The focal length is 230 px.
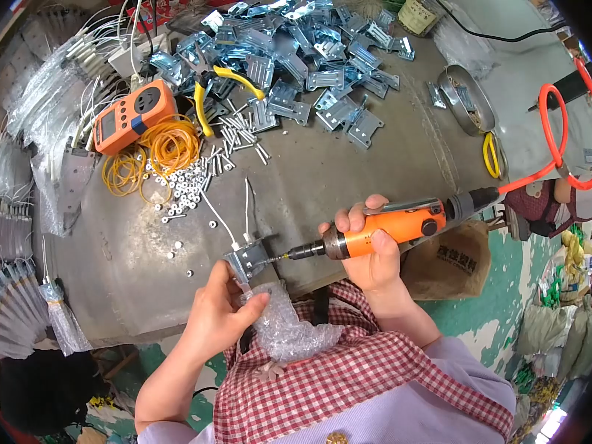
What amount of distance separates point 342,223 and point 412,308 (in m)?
0.18

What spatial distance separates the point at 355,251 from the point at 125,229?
31.9 centimetres

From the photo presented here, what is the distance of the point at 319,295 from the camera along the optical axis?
35.6 cm

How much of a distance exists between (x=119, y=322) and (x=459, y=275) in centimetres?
123.2

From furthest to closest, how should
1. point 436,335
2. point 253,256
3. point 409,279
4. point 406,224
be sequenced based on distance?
point 409,279 → point 436,335 → point 253,256 → point 406,224

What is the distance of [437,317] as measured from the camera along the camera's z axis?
44.69 inches

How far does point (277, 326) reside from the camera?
0.23m

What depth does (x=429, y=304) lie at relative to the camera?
3.699ft

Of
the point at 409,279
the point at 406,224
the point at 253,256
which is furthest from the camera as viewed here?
the point at 409,279

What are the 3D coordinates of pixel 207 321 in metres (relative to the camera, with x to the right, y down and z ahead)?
(-0.091, 0.103, 0.207)

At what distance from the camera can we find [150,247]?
274 millimetres

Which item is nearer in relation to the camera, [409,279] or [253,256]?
[253,256]

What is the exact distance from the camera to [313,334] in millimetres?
249

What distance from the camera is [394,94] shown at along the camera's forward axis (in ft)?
1.06

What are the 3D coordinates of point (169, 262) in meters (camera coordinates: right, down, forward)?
(-0.175, 0.057, 0.276)

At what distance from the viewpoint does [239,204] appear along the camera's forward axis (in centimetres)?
29.1

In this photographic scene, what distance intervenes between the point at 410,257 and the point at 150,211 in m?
1.15

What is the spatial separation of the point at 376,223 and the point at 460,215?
101 millimetres

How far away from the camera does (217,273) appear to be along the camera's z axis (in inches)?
9.14

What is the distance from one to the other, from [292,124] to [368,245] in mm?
197

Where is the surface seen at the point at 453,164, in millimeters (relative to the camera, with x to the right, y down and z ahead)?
(293, -105, 335)

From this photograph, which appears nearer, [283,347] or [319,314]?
[283,347]
